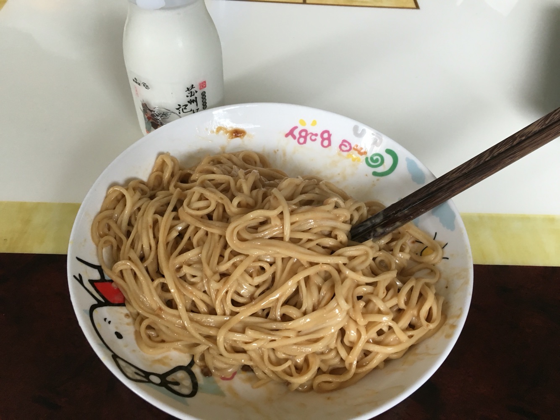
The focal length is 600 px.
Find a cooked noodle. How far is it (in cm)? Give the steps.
Position in the image: (265, 271)
Edges: (94, 224), (441, 322)
Apparent size = √((441 - 94)² + (322 - 224)²) = 361 px
Physical size ≈ 18.0 cm
Distance from the camera = focal length × physical size / apparent size = 600 × 18.0 / 361 = 29.9 cm
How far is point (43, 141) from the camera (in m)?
0.39
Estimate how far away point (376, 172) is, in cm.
34.3
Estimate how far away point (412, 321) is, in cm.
29.8
